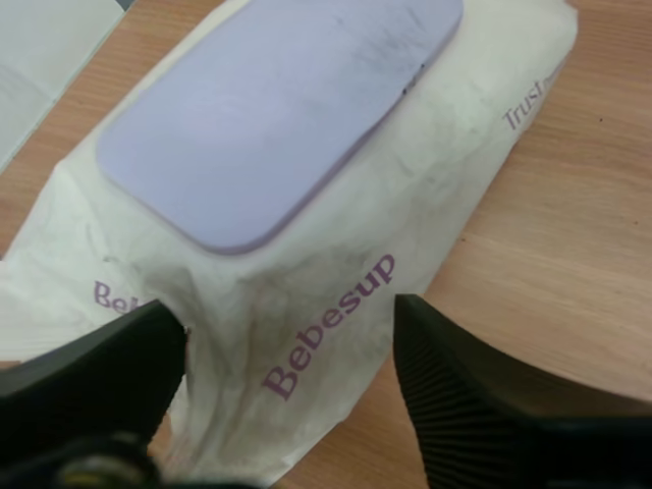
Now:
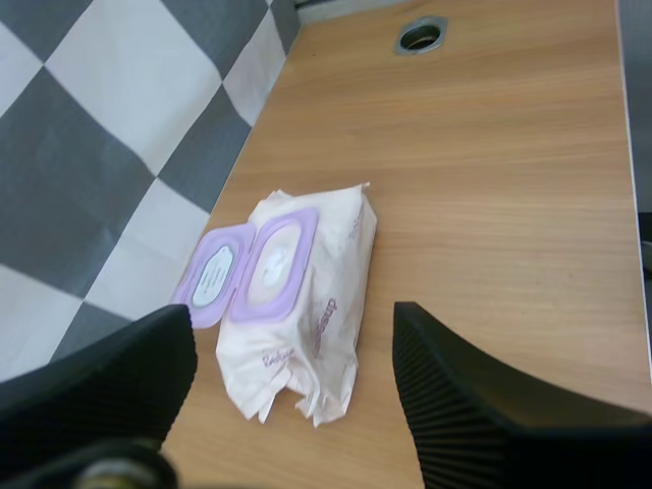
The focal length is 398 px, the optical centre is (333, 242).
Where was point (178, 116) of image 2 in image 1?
out of view
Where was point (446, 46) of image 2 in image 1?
out of view
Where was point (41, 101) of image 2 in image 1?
out of view
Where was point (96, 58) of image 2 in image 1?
out of view
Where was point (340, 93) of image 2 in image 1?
out of view
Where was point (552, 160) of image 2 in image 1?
out of view
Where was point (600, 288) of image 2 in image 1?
out of view
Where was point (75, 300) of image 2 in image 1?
out of view
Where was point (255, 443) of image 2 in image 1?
out of view
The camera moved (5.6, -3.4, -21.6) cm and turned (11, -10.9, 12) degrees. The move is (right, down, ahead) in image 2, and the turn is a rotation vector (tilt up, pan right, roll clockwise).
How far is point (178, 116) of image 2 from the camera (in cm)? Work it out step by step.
In image 1: out of view, so can't triangulate
Depth ≈ 46.5 cm
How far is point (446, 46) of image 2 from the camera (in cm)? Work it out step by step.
In image 1: out of view, so can't triangulate
Depth ≈ 51.0 cm
